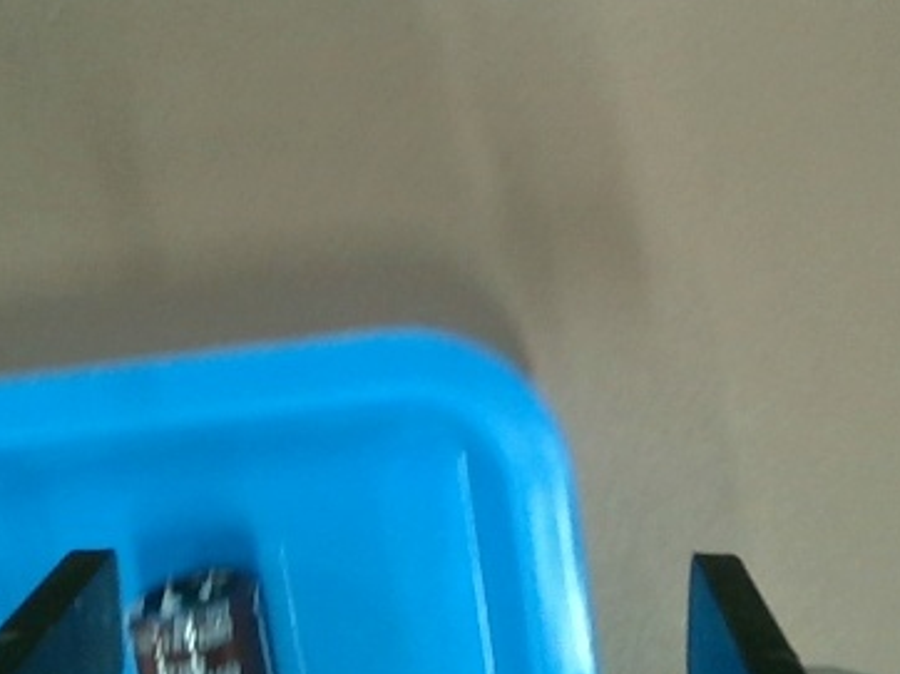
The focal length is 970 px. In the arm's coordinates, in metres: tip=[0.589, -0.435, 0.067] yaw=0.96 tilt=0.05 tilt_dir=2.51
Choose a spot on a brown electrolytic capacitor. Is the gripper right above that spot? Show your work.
Brown electrolytic capacitor: at (200, 647)
Spot straight below the gripper: (423, 484)
Gap right in the picture ≈ -0.048 m
Gap up in the picture ≈ -0.026 m
Picture right, in the arm's axes = (cos(yaw), sin(yaw)) = (cos(0.96), sin(0.96)) = (0.574, 0.819)
Picture up, in the arm's axes = (-sin(yaw), cos(yaw)) = (-0.819, 0.574)
Move = gap right * picture right + gap up * picture up = -0.048 * (0.574, 0.819) + (-0.026) * (-0.819, 0.574) = (-0.006, -0.054) m
Goal = tip + move = (0.589, -0.435) + (-0.006, -0.054) = (0.583, -0.489) m
Distance to move = sqrt((-0.006)^2 + (-0.054)^2) = 0.054 m
Lined up (within 0.02 m)? 0.054 >= 0.02, so no
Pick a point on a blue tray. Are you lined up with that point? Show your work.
Blue tray: at (384, 473)
Spot straight below the gripper: (423, 484)
Gap right in the picture ≈ -0.010 m
Gap up in the picture ≈ 0.003 m
Picture right, in the arm's axes = (cos(yaw), sin(yaw)) = (cos(0.96), sin(0.96)) = (0.574, 0.819)
Picture up, in the arm's axes = (-sin(yaw), cos(yaw)) = (-0.819, 0.574)
Move = gap right * picture right + gap up * picture up = -0.010 * (0.574, 0.819) + 0.003 * (-0.819, 0.574) = (-0.008, -0.006) m
Goal = tip + move = (0.589, -0.435) + (-0.008, -0.006) = (0.581, -0.441) m
Distance to move = sqrt((-0.008)^2 + (-0.006)^2) = 0.010 m
Lined up (within 0.02 m)? 0.010 < 0.02, so yes
